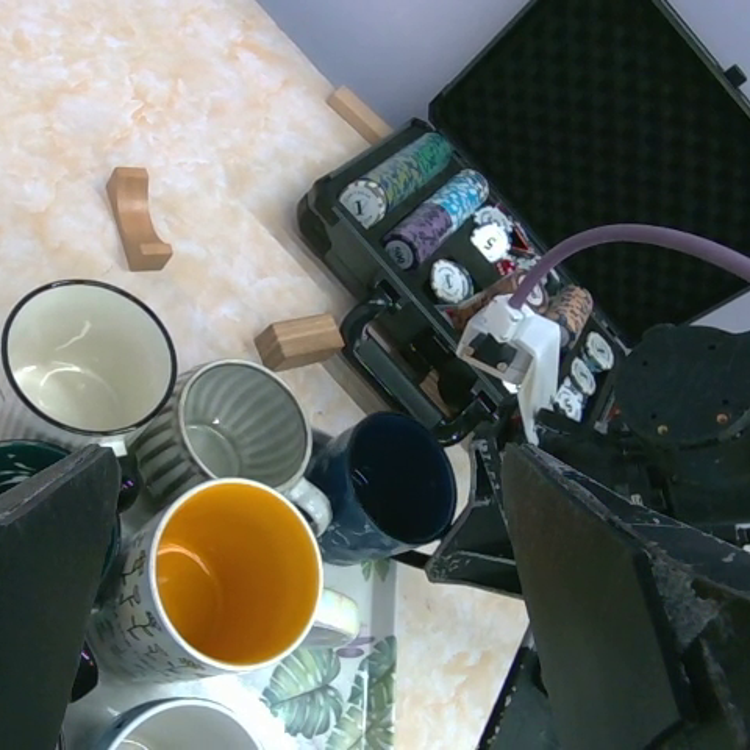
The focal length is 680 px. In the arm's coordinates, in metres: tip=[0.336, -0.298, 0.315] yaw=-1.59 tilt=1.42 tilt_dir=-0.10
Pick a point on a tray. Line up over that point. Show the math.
Tray: pixel (308, 703)
Spot straight below the gripper: (58, 646)
Gap right in the picture ≈ 0.158 m
Gap up in the picture ≈ -0.022 m
Picture right, in the arm's axes = (cos(yaw), sin(yaw)) = (cos(-1.59), sin(-1.59)) = (-0.019, -1.000)
Picture up, in the arm's axes = (-sin(yaw), cos(yaw)) = (1.000, -0.019)
Move = gap right × picture right + gap up × picture up = 0.158 × (-0.019, -1.000) + (-0.022) × (1.000, -0.019) = (-0.025, -0.158) m
Goal = tip + move = (0.336, -0.298) + (-0.025, -0.158) = (0.311, -0.456) m
Length of the move = √((-0.025)² + (-0.158)²) = 0.160 m
Lined up already (within 0.02 m)? 0.160 ≥ 0.02, so no
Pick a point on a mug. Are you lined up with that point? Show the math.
Mug: pixel (230, 428)
Spot straight below the gripper: (58, 646)
Gap right in the picture ≈ 0.082 m
Gap up in the picture ≈ 0.142 m
Picture right, in the arm's axes = (cos(yaw), sin(yaw)) = (cos(-1.59), sin(-1.59)) = (-0.019, -1.000)
Picture up, in the arm's axes = (-sin(yaw), cos(yaw)) = (1.000, -0.019)
Move = gap right × picture right + gap up × picture up = 0.082 × (-0.019, -1.000) + 0.142 × (1.000, -0.019) = (0.140, -0.085) m
Goal = tip + move = (0.336, -0.298) + (0.140, -0.085) = (0.476, -0.383) m
Length of the move = √(0.140² + (-0.085)²) = 0.164 m
Lined up (within 0.02 m)? 0.164 ≥ 0.02, so no
